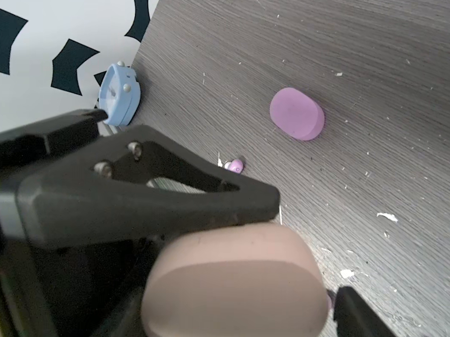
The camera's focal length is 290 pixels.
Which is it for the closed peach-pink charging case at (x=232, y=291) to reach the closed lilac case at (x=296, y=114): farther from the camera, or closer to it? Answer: Farther
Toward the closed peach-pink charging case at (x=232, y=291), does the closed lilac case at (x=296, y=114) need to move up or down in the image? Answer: Down
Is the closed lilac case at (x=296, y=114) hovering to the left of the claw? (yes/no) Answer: No
